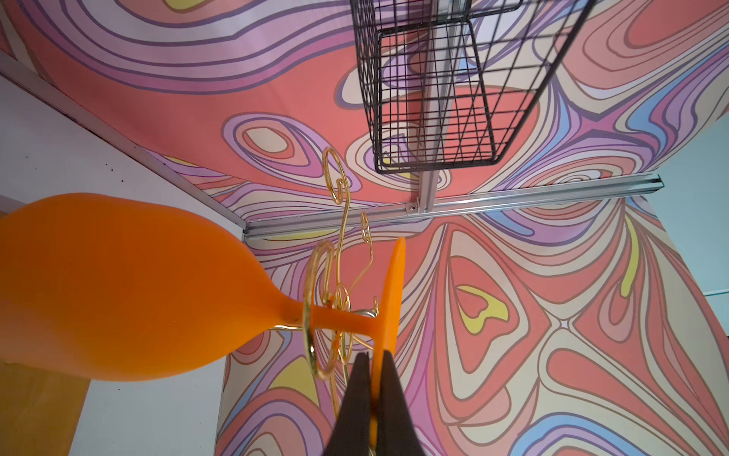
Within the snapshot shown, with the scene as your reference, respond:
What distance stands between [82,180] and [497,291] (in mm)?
690

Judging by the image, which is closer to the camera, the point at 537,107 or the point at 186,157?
the point at 537,107

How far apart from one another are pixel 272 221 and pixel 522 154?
58.8cm

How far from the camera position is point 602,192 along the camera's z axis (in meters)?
0.565

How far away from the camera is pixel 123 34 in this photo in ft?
0.885

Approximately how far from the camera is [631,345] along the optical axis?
1.535 ft

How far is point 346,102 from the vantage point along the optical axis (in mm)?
370

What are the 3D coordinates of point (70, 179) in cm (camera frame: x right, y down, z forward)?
(-34.7, -4.9, 29.7)

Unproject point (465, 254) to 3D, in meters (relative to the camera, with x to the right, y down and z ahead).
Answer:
(0.226, 0.064, 0.582)

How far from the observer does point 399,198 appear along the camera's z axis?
0.618m

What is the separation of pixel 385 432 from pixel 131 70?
43.2cm

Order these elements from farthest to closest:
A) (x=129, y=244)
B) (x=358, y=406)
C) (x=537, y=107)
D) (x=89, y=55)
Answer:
(x=537, y=107) > (x=89, y=55) > (x=129, y=244) > (x=358, y=406)

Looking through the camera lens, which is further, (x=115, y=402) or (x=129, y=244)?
(x=115, y=402)

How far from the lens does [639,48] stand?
329 mm

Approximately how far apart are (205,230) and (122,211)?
0.103 ft

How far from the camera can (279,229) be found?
0.655 metres

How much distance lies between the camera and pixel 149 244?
101 mm
